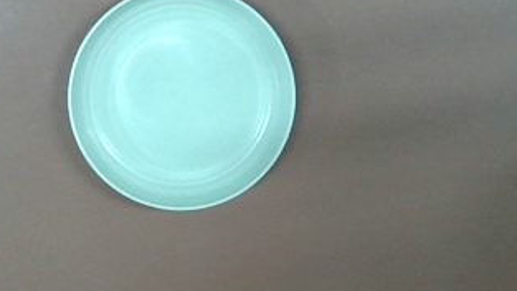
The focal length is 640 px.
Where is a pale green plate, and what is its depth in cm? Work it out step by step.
Location: (184, 83)
Edge pixels: (68, 97), (294, 97)
Span in pixels = 294 − 68 = 226 px
Actual span ≈ 18.7 cm
Depth = focal length × actual span ÷ span in pixels = 640 × 18.7 ÷ 226 = 53.0 cm
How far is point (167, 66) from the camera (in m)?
0.54
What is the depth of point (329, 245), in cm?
56.1
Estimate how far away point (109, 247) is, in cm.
56.6
